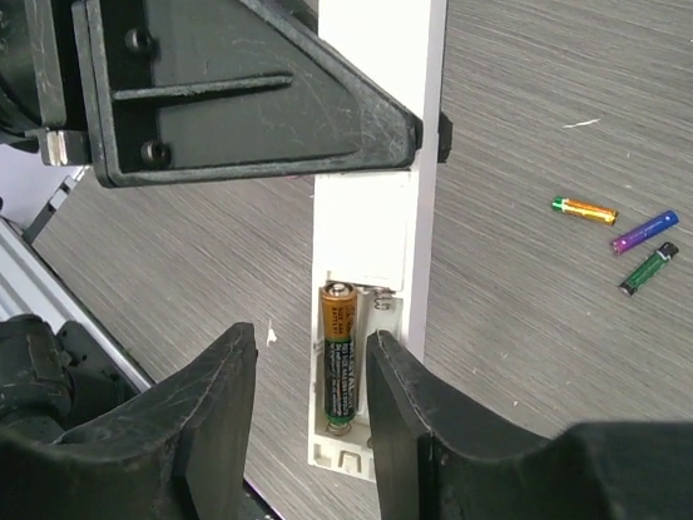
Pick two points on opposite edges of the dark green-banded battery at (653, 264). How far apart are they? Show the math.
Real span ≈ 4.4 cm
Endpoints: (623, 293), (673, 245)
Span in the image = √((673 − 623)² + (293 − 245)²) = 69 px
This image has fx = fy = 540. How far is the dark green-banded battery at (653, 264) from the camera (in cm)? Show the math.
Depth = focal length × real span ÷ span in the image = 540 × 4.4 ÷ 69 = 34.4 cm
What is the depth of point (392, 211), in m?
0.139
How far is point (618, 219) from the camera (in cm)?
37.6
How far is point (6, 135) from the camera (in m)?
0.205
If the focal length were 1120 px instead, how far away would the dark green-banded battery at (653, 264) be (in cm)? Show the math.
Depth = focal length × real span ÷ span in the image = 1120 × 4.4 ÷ 69 = 71.4 cm
